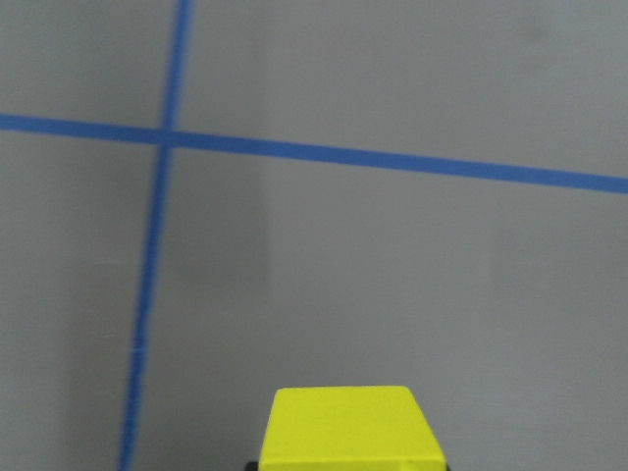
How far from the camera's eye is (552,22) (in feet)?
0.953

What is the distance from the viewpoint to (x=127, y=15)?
292mm

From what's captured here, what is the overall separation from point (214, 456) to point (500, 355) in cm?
20.3

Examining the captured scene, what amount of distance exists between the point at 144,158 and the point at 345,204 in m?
0.134

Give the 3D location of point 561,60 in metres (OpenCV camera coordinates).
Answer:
(0.159, -0.114, 0.292)

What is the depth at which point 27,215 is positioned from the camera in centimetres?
29.8

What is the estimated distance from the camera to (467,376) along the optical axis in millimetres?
302

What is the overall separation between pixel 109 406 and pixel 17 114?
202 millimetres

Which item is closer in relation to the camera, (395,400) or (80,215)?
(395,400)

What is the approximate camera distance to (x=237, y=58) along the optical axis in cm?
29.3

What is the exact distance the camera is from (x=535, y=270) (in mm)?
299

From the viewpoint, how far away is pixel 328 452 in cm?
12.5

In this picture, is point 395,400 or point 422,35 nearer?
point 395,400

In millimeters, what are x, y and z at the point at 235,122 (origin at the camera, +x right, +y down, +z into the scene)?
(-51, -75, 295)

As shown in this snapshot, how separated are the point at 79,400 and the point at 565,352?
0.325 m

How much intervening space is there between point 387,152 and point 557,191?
0.374 feet

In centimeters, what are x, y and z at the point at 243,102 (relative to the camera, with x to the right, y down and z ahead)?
(-4.5, -8.7, 29.4)

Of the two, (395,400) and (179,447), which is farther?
(179,447)

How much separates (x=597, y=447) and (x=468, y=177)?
0.663ft

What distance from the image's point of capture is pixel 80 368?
30.3 cm

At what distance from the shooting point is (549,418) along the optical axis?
0.303 meters
